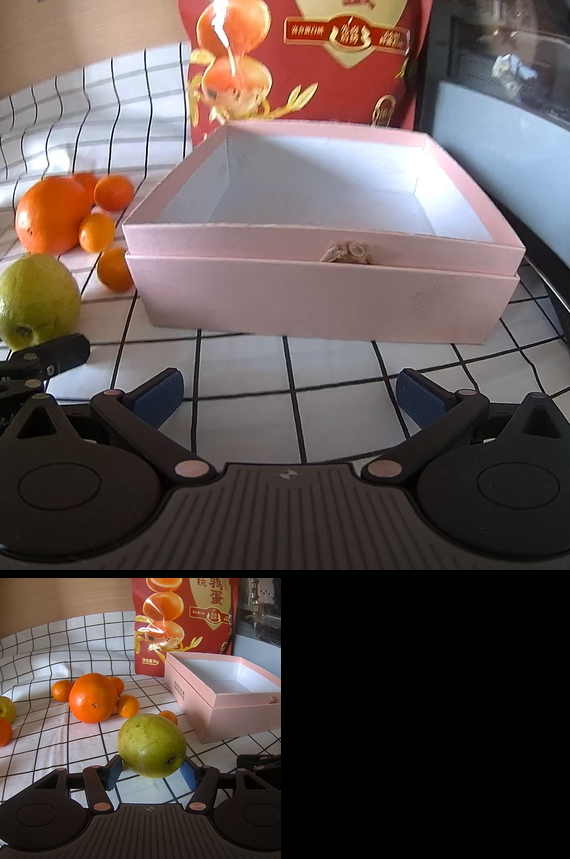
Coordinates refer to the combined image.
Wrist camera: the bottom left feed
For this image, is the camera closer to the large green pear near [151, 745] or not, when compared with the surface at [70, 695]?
Yes.
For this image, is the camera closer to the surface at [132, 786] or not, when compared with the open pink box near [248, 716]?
Yes.
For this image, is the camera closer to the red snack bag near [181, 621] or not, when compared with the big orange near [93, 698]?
No.
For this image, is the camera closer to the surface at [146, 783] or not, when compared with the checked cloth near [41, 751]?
Yes.
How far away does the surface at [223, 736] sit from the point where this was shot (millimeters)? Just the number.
183
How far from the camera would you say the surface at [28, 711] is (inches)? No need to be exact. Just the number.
11
